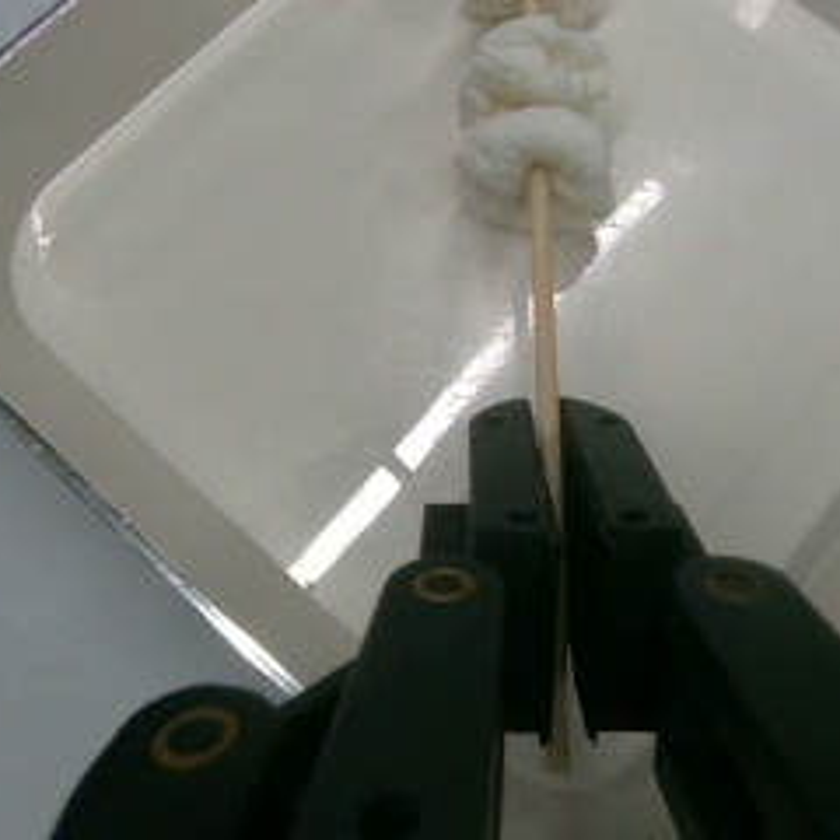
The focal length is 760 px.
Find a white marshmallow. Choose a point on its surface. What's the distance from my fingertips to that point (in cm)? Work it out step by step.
Where the fingertips would meet: pixel (527, 470), depth ≈ 11.4 cm
White marshmallow: pixel (540, 64), depth ≈ 10.3 cm
Forward = object depth - fingertip depth = 10.3 - 11.4 = -1.1 cm
Right of the fingertips ≈ 0.1 cm
Down from the fingertips ≈ -5.6 cm
Total distance = √(forward² + right² + down²) = √((-1.1)² + 0.1² + (-5.6)²) = 5.7 cm
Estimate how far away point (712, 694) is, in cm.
6.0
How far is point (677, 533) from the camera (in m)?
0.074
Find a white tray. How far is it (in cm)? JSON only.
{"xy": [201, 278], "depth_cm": 12.3}
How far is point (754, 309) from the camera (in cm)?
12.3
